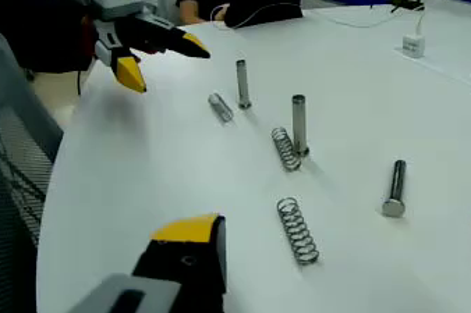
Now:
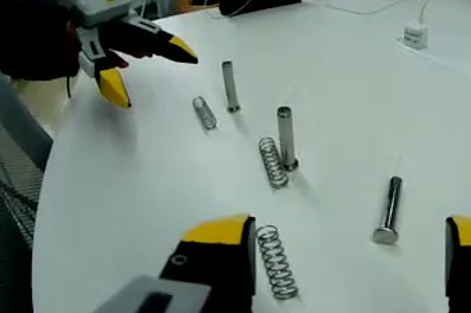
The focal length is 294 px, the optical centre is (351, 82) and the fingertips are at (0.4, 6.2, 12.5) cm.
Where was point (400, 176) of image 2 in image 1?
[404, 160]
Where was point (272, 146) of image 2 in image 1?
[284, 135]
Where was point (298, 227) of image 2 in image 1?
[312, 203]
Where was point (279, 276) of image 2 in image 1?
[300, 243]
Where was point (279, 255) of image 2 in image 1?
[300, 224]
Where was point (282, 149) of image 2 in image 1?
[294, 137]
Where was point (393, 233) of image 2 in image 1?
[401, 204]
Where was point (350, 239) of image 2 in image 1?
[360, 213]
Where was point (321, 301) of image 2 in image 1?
[336, 269]
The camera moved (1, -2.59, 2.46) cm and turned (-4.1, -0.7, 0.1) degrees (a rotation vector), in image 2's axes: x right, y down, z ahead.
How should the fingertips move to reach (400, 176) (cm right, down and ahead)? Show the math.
Same point in image 1: (404, 160)
Lens distortion: small
With the camera's turn undone = (404, 160) rotated by (4.1, 0.7, -0.1) degrees = (407, 138)
Shift in y = 138 − 176 = -38 px
Pixels from centre = 138 − 82 = 56 px
Depth = (focal length × move down − pixels from centre × move ahead) / shift = (294 × (-2.59) − 56 × 2.46) / (-38) = (-761.46 − 137.76) / (-38) = -899.22 / (-38) = 23.7 cm
Right of the camera ≈ 4.1 cm
Down from the camera ≈ 7.9 cm
From the fingertips = (right, down, depth) − fingertips = (4.1, 7.9, 23.7) − (0.4, 6.2, 12.5) = (3.7, 1.7, 11.2) cm
Would closing now pinch that exact spot? no
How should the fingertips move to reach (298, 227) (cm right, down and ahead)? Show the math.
Same point in image 1: (312, 203)
Lens distortion: too large to triangulate
Depth ≈ 18.7 cm
Right of the camera ≈ -3.7 cm
Down from the camera ≈ 10.2 cm
From the fingertips = (right, down, depth) − fingertips = (-3.7, 10.2, 18.7) − (0.4, 6.2, 12.5) = (-4.1, 4.0, 6.2) cm
Would closing now pinch that exact spot? no
